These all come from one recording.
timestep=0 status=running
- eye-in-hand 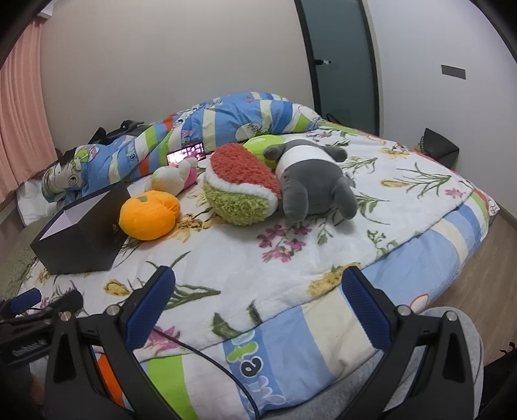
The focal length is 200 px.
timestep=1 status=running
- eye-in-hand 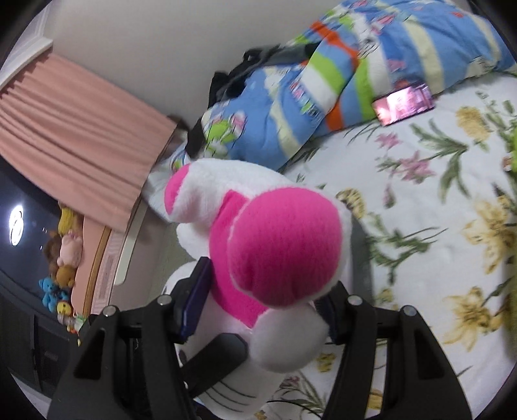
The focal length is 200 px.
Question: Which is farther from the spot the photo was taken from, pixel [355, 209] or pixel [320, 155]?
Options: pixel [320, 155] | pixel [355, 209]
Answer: pixel [320, 155]

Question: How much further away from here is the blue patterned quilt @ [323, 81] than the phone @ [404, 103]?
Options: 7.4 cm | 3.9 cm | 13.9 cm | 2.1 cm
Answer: 7.4 cm

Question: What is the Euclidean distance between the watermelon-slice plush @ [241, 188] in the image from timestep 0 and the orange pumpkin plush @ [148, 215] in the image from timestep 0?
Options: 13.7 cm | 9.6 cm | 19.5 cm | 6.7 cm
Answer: 19.5 cm

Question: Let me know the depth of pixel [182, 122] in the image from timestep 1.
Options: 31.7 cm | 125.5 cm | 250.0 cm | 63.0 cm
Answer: 125.5 cm

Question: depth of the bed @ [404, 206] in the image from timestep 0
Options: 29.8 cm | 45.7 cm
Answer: 29.8 cm

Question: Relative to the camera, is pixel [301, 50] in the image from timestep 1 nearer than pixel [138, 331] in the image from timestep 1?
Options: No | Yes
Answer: No

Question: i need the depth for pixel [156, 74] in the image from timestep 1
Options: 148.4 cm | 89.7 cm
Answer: 89.7 cm

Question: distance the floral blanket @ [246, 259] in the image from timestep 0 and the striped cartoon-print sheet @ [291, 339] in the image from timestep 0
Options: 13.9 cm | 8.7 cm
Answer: 13.9 cm

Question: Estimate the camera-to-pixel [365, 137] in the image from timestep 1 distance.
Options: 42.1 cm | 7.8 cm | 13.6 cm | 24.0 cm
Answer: 42.1 cm

